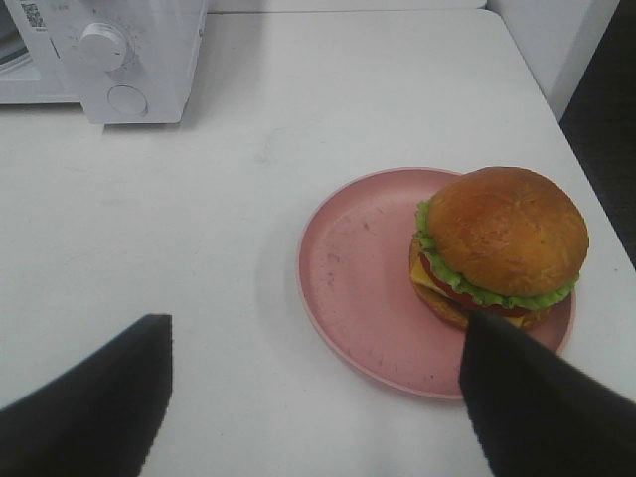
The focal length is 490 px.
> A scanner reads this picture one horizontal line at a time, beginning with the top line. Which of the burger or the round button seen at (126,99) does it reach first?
The round button.
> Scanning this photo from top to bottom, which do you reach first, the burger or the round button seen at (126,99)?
The round button.
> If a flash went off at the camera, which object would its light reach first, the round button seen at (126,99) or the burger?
The burger.
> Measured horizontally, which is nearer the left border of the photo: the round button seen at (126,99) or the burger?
The round button.
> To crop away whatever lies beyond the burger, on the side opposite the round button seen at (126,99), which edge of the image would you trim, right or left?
Right.
